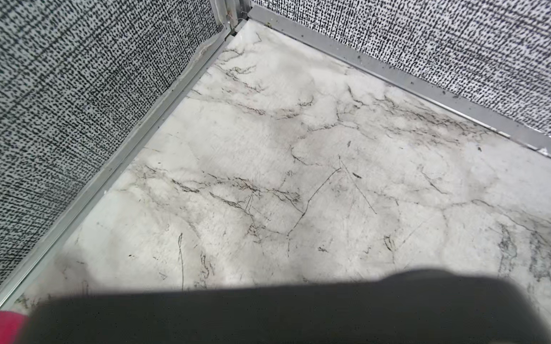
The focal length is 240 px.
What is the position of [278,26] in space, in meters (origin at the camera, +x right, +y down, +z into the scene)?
(0.005, -0.181, 0.330)

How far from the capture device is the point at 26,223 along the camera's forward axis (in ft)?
0.842

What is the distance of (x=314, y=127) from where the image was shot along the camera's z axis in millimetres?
250

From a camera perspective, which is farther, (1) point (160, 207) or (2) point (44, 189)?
(2) point (44, 189)

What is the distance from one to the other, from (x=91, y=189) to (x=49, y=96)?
10.7cm

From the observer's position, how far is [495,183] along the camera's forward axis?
0.724ft

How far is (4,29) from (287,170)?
0.240 m

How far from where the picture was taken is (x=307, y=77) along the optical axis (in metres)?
0.273

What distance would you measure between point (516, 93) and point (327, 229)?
0.240 m

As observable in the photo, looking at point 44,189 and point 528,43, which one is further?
point 44,189

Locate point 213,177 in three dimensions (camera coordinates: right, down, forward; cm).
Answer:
(-6.0, 0.6, 23.5)

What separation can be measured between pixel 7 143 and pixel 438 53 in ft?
1.398

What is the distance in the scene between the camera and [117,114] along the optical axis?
295 millimetres

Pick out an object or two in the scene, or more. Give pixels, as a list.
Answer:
- dark blurred bar (259, 320)

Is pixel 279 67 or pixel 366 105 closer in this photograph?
pixel 366 105

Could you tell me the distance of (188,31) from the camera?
13.09 inches

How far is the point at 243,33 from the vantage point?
0.301 meters

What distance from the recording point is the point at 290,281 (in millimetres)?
198
